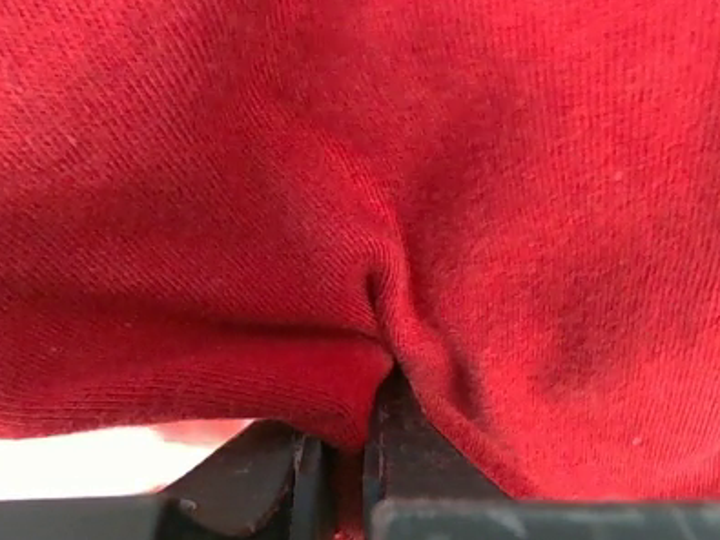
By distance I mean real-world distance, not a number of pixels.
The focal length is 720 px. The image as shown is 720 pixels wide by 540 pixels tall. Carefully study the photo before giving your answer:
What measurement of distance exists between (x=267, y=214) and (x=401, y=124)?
0.02 m

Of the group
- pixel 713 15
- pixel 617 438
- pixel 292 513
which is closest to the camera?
pixel 292 513

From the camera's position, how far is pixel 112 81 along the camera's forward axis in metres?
0.09

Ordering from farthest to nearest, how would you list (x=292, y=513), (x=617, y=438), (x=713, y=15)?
(x=617, y=438), (x=713, y=15), (x=292, y=513)

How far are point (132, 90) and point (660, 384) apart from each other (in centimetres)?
9.0

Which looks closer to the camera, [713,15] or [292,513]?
[292,513]

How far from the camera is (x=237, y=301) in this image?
10.4 centimetres

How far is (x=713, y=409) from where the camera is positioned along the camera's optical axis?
0.11m

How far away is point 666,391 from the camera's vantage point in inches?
4.46

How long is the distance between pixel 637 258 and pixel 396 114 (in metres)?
0.04

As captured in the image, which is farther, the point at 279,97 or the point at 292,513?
the point at 279,97

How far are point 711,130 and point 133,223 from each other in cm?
8.1

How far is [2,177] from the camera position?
0.09 m

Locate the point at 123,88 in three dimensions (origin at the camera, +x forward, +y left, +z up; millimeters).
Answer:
(90, 29, 22)

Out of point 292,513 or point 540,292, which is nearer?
point 292,513

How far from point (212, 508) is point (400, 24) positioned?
66mm

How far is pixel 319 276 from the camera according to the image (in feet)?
0.35

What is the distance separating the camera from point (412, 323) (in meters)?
0.11

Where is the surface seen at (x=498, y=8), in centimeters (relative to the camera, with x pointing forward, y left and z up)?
(9.4, -1.8, 3.5)

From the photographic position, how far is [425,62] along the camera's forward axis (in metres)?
0.10

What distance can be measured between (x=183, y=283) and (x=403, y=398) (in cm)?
3.8

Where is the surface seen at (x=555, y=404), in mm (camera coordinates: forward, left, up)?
(115, -32, -22)

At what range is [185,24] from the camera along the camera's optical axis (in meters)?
0.09
